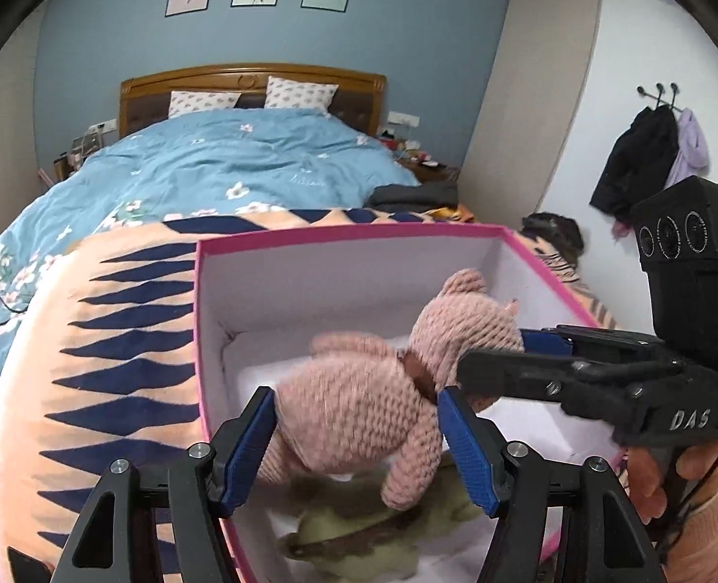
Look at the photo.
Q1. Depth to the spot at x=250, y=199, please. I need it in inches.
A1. about 23.3 inches

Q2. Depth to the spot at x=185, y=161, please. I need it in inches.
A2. about 28.5 inches

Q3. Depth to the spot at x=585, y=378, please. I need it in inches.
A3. about 2.8 inches

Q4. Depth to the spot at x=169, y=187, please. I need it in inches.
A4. about 24.1 inches

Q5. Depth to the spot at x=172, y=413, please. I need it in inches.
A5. about 7.2 inches

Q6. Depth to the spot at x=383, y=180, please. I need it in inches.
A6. about 40.3 inches

